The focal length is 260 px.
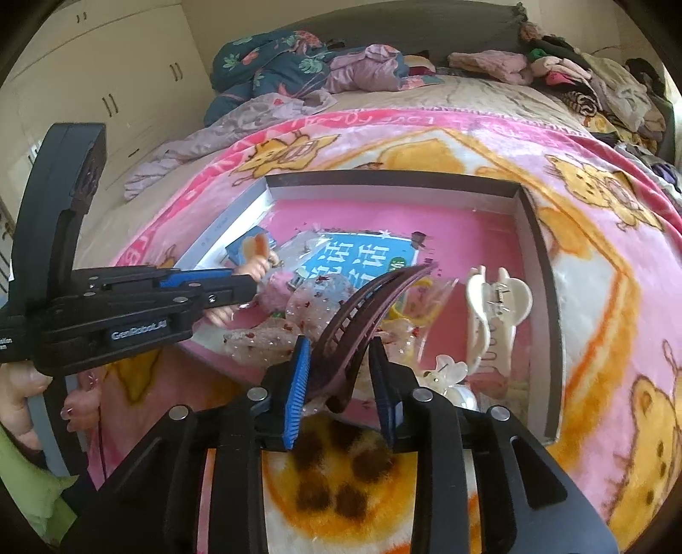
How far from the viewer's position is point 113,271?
132 millimetres

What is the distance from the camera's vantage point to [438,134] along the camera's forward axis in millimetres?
392

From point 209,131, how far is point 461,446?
3.770 feet

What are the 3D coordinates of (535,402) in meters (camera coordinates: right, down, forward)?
(0.108, 0.067, 0.102)

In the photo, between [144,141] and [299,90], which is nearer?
[299,90]

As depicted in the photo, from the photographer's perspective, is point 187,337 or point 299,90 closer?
point 187,337

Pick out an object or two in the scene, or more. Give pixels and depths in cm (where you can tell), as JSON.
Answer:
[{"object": "pink cartoon blanket", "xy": [597, 298]}, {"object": "white flower clip", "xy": [448, 375], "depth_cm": 11.0}, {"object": "dark brown curved hair clip", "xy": [358, 311], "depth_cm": 12.7}]

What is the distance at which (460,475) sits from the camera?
0.043m

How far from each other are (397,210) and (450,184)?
6.2cm

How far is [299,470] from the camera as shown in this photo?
12.3 cm

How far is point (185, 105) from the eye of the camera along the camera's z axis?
1.823m

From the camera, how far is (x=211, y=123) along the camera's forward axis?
1001mm

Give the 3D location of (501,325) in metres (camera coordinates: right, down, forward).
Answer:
(0.087, 0.024, 0.119)

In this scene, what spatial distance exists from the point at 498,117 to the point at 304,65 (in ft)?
2.993

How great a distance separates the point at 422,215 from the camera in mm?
245

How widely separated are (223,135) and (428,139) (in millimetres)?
761

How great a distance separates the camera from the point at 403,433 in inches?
2.58

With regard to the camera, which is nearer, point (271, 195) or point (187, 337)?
point (187, 337)
